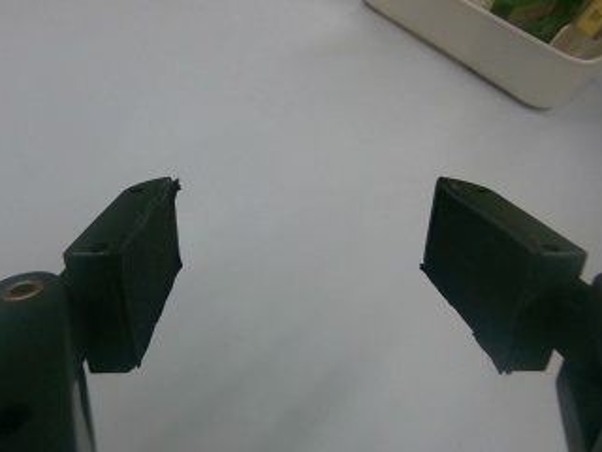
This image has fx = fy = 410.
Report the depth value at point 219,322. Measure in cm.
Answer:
18.7 centimeters
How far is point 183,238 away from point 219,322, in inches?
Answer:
2.0 inches
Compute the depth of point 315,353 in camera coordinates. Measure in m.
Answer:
0.189 meters
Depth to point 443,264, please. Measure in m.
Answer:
0.104 meters
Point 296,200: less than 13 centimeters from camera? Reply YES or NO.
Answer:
NO
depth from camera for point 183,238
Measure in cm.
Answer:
21.0 centimeters
